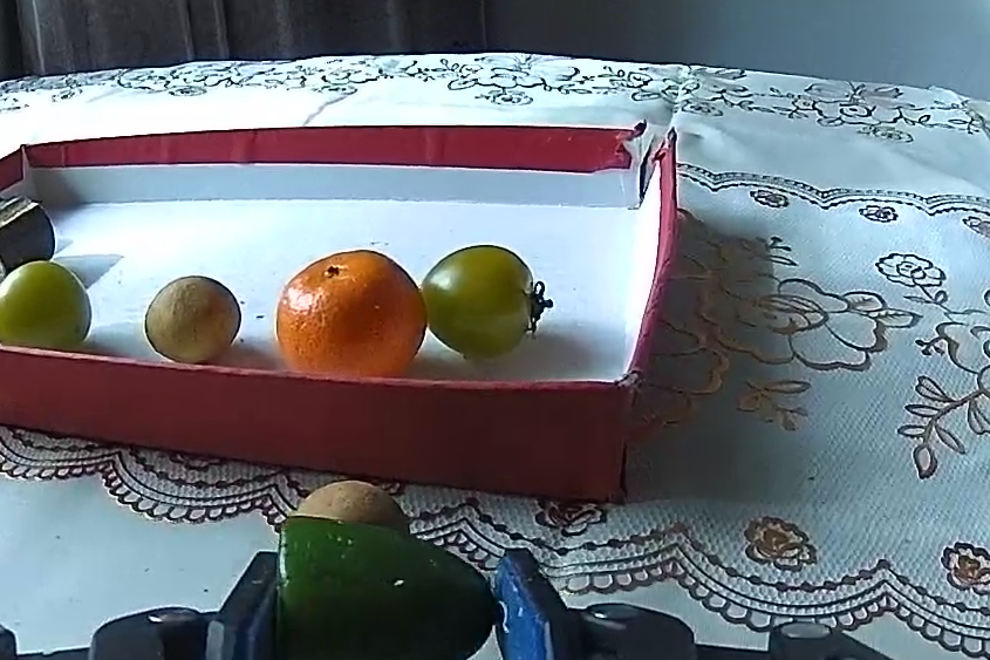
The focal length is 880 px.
Q1. How wide is the green tomato located at column 487, row 299 where the fingers would close on it? In mm, please. Return JSON.
A1. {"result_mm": 34}

Q2. Distance of the green tomato located at column 487, row 299 relative to the green cut fruit located at column 370, row 606? In mm, please. Return JSON.
A2. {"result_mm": 149}

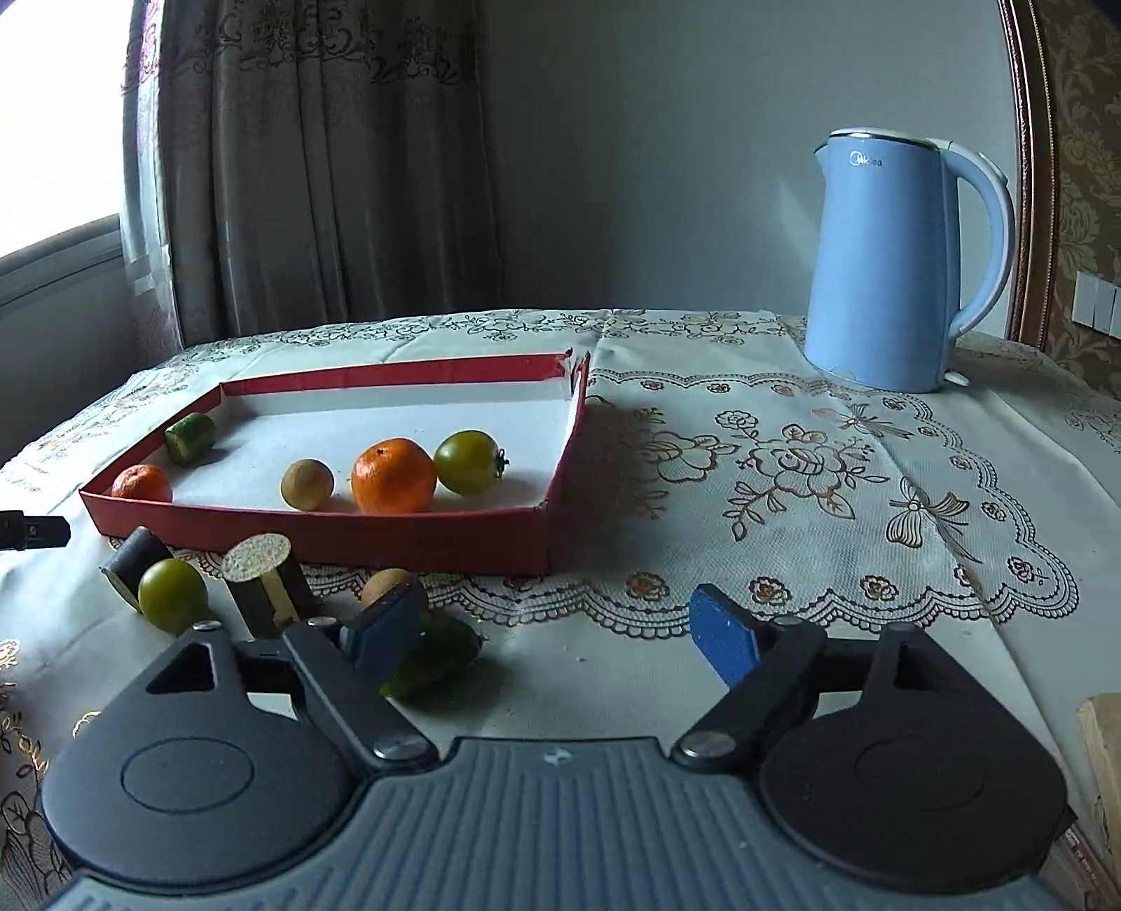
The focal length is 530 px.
Q3. How wide is the green fruit located at column 469, row 460 where the fingers would close on it? In mm, please. Return JSON.
A3. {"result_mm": 34}

Q4. Distance of the pale blue jug located at column 885, row 321 relative to the round brown fruit located at column 309, row 482? In mm, please. Return JSON.
A4. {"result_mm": 447}

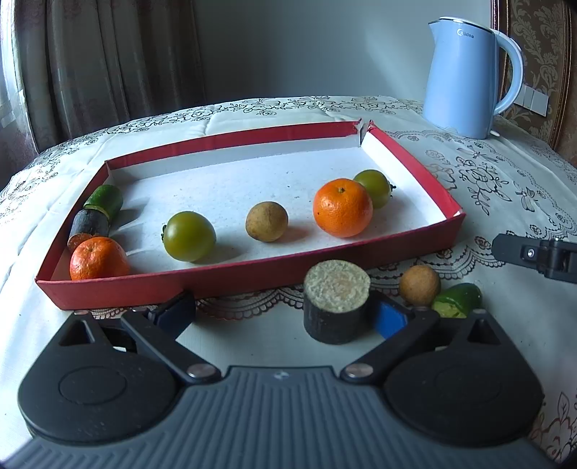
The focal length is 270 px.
Q5. Distance of the kettle located at column 461, row 105 relative to the tray located at column 217, row 176? In mm, please. Return JSON.
A5. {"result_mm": 443}

